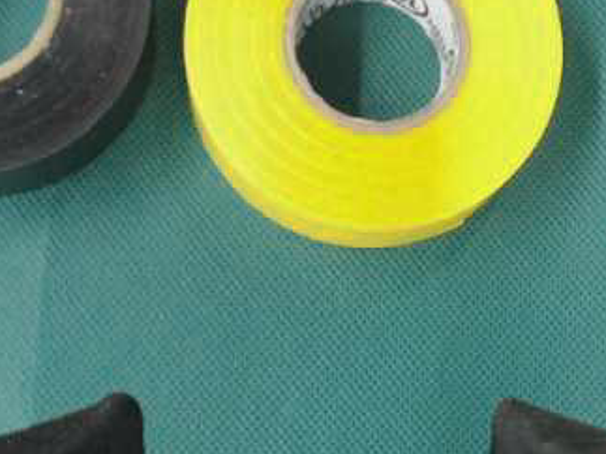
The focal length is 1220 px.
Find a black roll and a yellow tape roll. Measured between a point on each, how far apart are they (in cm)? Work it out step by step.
Black roll: pixel (8, 128), depth ~ 22.8 cm
Yellow tape roll: pixel (346, 181), depth ~ 23.2 cm
Offset across the image ~ 6.4 cm
Depth offset = 23.2 - 22.8 = 0.4 cm
Total distance = sqrt(offset across the image**2 + depth offset**2) = sqrt(6.4**2 + 0.4**2) = 6.4 cm
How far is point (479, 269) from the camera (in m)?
0.252
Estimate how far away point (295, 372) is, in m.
0.247
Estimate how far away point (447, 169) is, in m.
0.234
